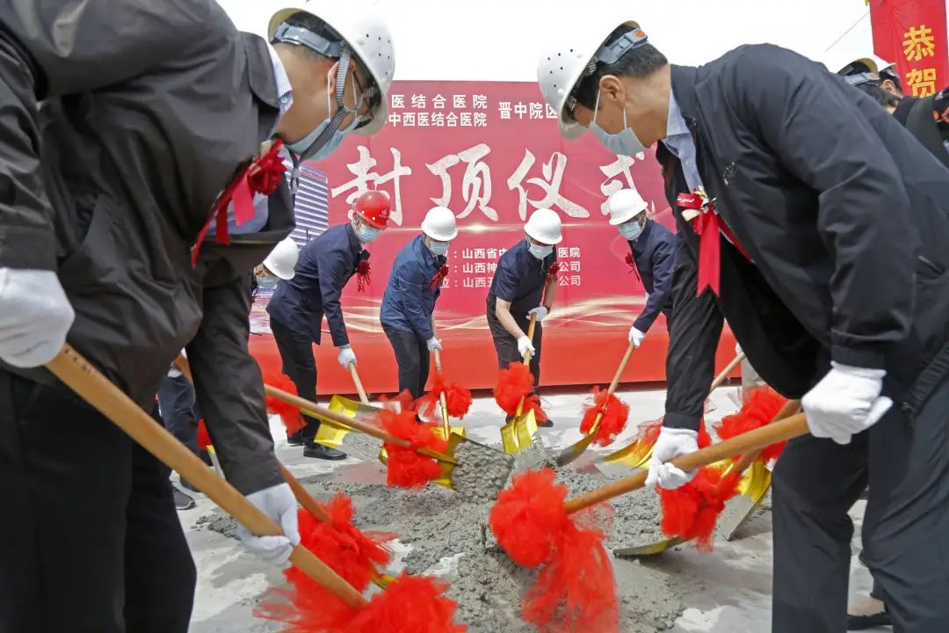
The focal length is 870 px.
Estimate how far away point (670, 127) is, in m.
1.801
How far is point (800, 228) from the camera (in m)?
1.646
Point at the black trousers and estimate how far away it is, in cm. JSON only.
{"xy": [298, 367], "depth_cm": 463.6}
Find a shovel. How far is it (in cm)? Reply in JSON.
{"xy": [188, 464], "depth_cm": 153.7}
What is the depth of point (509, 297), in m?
5.247
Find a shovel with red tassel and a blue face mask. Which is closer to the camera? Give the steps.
Shovel with red tassel: pixel (423, 451), depth ≈ 336.1 cm
Blue face mask: pixel (319, 131), depth ≈ 179.5 cm
Comparison: 179.5 < 336.1
Answer: blue face mask
